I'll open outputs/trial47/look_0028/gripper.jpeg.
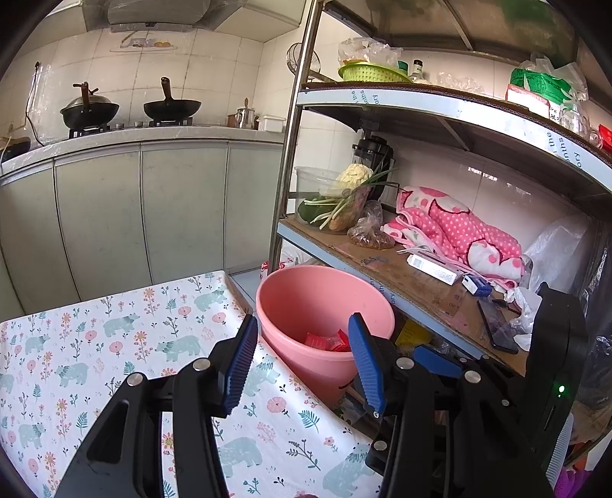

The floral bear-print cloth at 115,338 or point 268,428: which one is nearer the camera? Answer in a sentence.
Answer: Point 268,428 is in front.
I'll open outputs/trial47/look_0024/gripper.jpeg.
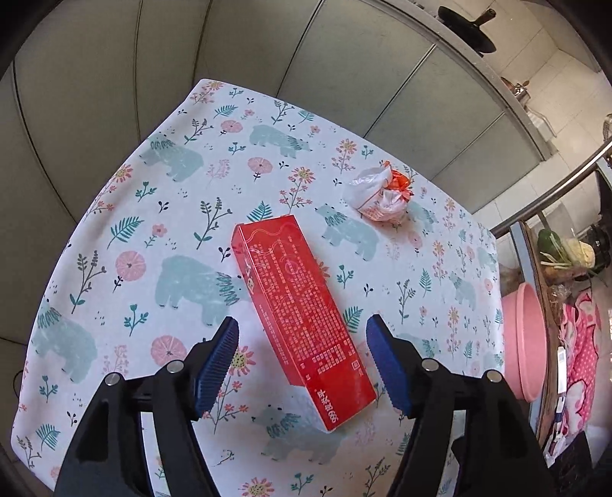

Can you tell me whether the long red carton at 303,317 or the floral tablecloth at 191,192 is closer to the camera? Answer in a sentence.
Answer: The long red carton sits closer.
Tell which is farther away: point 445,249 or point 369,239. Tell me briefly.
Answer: Probably point 445,249.
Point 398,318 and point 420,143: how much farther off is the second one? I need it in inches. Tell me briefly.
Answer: by 24.8 inches
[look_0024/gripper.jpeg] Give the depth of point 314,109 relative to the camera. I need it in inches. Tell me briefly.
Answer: Looks like 31.4 inches.
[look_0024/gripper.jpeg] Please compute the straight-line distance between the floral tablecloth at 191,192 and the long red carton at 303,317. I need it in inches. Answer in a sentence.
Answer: They're about 4.9 inches apart.
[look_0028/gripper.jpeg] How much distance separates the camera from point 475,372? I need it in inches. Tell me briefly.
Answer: Roughly 2.5 inches.
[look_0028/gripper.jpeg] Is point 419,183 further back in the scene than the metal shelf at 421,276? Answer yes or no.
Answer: Yes
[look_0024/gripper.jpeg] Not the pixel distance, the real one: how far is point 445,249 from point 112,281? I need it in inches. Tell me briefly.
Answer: About 13.2 inches, straight-line.
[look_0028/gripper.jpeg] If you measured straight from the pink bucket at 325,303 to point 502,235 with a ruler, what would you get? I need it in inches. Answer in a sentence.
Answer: It comes to 21.7 inches.
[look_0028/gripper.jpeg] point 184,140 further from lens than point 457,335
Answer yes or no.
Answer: Yes
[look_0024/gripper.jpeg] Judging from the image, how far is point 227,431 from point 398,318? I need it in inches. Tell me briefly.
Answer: roughly 6.3 inches
